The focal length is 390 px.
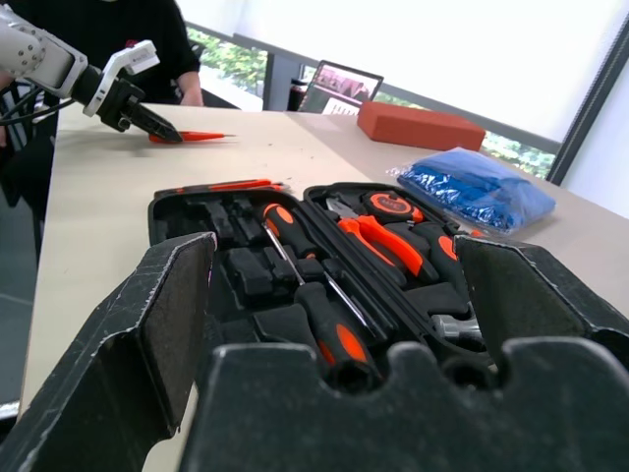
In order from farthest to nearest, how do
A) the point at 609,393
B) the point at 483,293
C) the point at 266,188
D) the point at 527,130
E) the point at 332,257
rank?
the point at 527,130, the point at 266,188, the point at 332,257, the point at 483,293, the point at 609,393

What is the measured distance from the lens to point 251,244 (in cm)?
33.8

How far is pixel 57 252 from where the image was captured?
304mm

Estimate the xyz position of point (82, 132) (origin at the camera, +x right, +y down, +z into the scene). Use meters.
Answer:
(-0.311, -0.138, 0.530)

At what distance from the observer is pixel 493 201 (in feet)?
1.566

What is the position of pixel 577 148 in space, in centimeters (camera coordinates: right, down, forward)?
(56.8, -17.7, 81.4)

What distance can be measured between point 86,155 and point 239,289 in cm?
31.5

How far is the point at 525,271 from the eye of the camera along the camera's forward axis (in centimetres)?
7.3

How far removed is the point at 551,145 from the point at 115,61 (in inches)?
33.44

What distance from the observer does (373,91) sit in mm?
1092

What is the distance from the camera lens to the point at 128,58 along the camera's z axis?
0.489 metres

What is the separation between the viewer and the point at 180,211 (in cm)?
35.8

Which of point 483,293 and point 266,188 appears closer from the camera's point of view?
point 483,293

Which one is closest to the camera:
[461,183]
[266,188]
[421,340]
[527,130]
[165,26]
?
[421,340]

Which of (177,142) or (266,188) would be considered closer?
(266,188)

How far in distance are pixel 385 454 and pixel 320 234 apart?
30.6cm

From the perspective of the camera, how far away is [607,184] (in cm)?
76.8

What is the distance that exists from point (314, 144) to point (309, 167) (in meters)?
0.123

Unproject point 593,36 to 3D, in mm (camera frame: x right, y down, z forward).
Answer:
(555, -382, 753)

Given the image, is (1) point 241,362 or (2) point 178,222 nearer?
(1) point 241,362

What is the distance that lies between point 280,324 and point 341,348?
4.2 centimetres

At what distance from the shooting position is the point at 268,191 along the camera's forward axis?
15.54 inches

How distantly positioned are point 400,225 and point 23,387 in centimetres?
31.5
